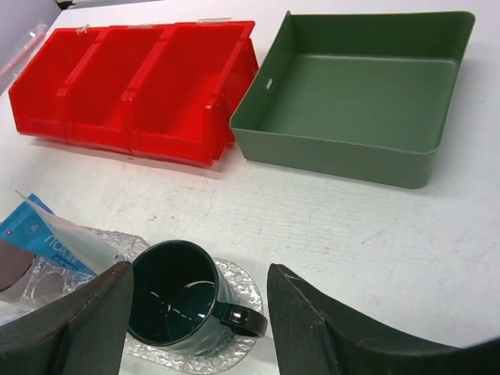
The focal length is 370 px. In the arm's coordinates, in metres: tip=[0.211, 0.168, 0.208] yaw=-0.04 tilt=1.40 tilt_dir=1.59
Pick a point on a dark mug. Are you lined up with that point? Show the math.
Dark mug: pixel (183, 312)
Where the gripper would land if lowered vertically: (287, 359)
Gap right in the picture ≈ -0.097 m
Gap up in the picture ≈ 0.049 m
Picture right, in the arm's axes = (cos(yaw), sin(yaw)) = (cos(-0.04), sin(-0.04)) = (0.999, -0.040)
Picture up, in the arm's axes = (-sin(yaw), cos(yaw)) = (0.040, 0.999)
Move = gap right · picture right + gap up · picture up = -0.097 · (0.999, -0.040) + 0.049 · (0.040, 0.999) = (-0.095, 0.053) m
Target = tip + move = (0.211, 0.168) + (-0.095, 0.053) = (0.116, 0.221) m
Length of the move = √((-0.095)² + 0.053²) = 0.109 m
Lined up (within 0.02 m)? 0.109 ≥ 0.02, so no
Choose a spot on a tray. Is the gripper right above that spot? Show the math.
Tray: pixel (349, 96)
Where the gripper would land if lowered vertically: (287, 359)
Gap right in the picture ≈ 0.105 m
Gap up in the picture ≈ 0.291 m
Picture right, in the arm's axes = (cos(yaw), sin(yaw)) = (cos(-0.04), sin(-0.04)) = (0.999, -0.040)
Picture up, in the arm's axes = (-sin(yaw), cos(yaw)) = (0.040, 0.999)
Move = gap right · picture right + gap up · picture up = 0.105 · (0.999, -0.040) + 0.291 · (0.040, 0.999) = (0.117, 0.287) m
Target = tip + move = (0.211, 0.168) + (0.117, 0.287) = (0.328, 0.455) m
Length of the move = √(0.117² + 0.287²) = 0.310 m
Lined up (within 0.02 m)? 0.310 ≥ 0.02, so no
